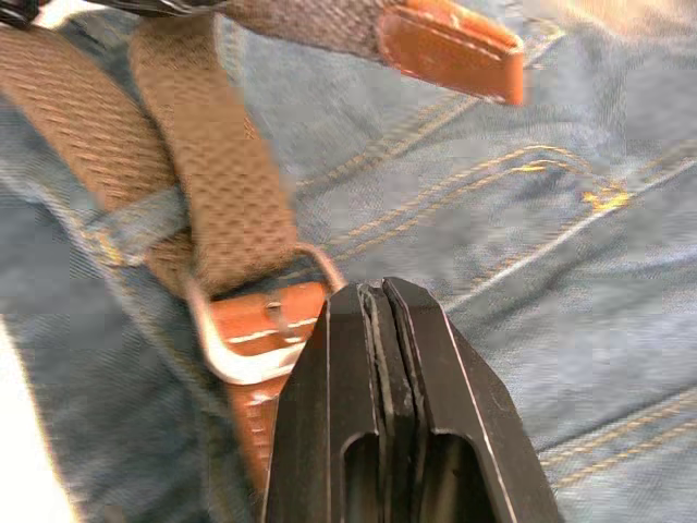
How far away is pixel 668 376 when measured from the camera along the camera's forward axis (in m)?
0.144

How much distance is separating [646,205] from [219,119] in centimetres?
16.6

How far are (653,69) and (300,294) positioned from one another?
0.215 metres

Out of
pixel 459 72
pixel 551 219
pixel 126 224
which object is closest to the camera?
pixel 459 72

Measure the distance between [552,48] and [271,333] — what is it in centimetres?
20.9

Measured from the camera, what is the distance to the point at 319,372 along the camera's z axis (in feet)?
0.211

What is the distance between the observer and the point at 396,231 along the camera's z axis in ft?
0.522

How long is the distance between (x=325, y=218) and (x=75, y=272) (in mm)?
89

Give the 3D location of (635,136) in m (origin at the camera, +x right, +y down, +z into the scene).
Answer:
(0.127, -0.054, 0.189)

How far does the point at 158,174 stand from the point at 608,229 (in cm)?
16.3

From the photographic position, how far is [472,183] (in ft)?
0.559

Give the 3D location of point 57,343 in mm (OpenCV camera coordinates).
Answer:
(-96, 28, 139)

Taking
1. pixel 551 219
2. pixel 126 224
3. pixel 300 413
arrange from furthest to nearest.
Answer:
pixel 551 219, pixel 126 224, pixel 300 413

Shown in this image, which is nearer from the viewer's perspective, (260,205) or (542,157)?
(260,205)

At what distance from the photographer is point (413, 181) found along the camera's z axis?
0.562 ft

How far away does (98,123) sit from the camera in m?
0.130

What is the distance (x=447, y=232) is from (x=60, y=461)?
5.67 inches

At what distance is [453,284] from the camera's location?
149mm

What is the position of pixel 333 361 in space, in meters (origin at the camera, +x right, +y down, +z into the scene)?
(-0.002, 0.015, 0.065)

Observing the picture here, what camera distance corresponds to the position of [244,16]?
0.402 feet

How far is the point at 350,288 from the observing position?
84 millimetres

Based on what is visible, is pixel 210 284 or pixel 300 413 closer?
pixel 300 413

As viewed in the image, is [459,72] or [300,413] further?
[459,72]
